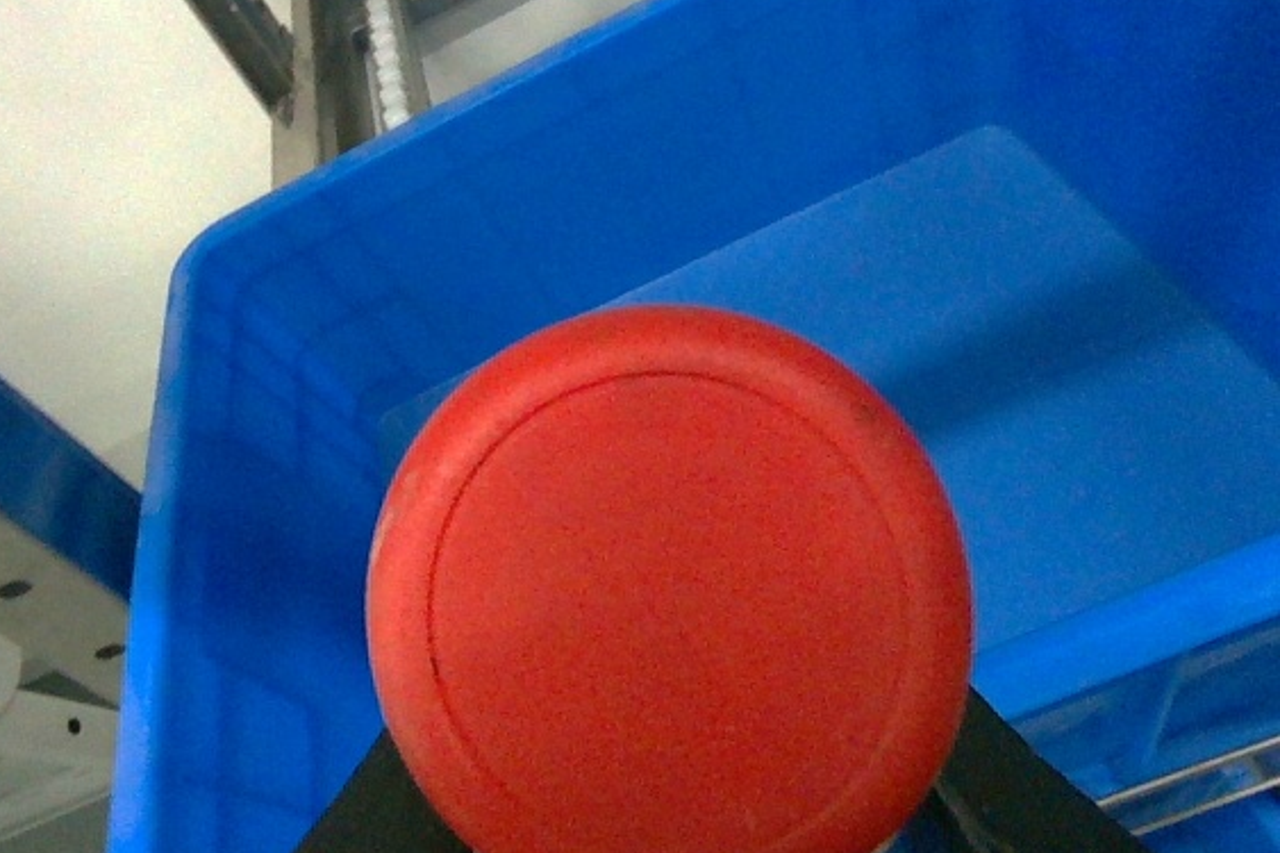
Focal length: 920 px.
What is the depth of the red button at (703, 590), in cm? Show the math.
True span: about 4.1 cm
Opposite edges: (367, 590), (971, 590)
Span in pixels = 971 - 367 = 604 px
Distance from the camera = focal length * true span / span in pixels = 920 * 4.1 / 604 = 6.2 cm
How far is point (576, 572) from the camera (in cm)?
6.1
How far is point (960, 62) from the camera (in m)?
0.456
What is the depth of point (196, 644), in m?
0.312
